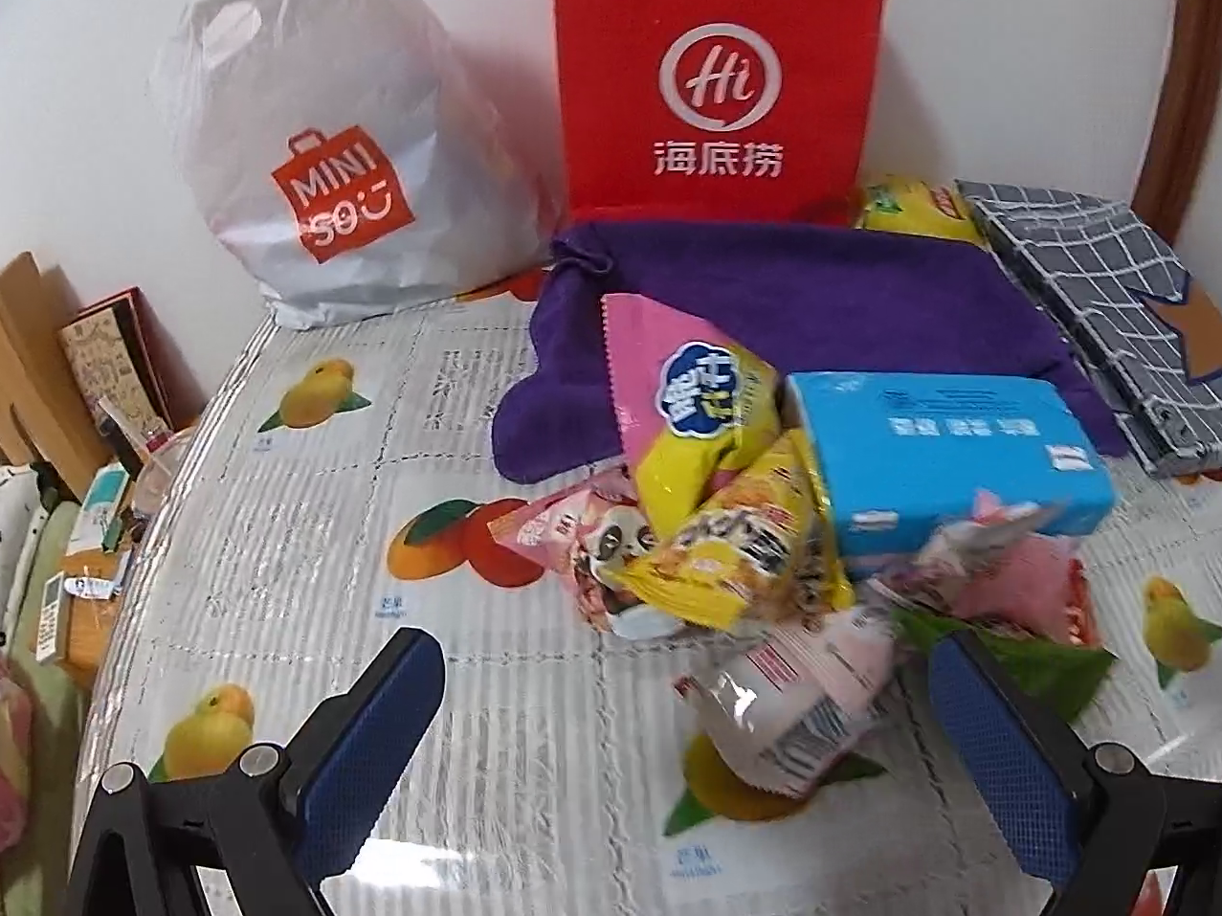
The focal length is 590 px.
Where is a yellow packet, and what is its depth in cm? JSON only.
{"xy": [733, 555], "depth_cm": 16.9}
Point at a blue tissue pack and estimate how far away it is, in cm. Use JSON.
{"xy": [908, 447], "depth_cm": 23.7}
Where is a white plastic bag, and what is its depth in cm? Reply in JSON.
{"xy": [340, 149], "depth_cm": 29.4}
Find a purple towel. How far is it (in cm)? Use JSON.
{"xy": [807, 296], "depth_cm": 41.9}
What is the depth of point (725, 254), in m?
0.434
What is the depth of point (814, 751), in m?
0.194
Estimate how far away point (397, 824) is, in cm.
17.4
